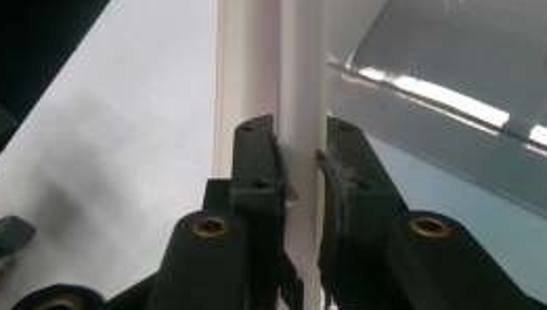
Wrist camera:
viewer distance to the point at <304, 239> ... 0.093 m
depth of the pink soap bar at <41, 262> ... no pink soap bar in this image
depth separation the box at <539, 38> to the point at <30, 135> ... 0.187 m
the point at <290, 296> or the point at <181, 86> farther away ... the point at <181, 86>
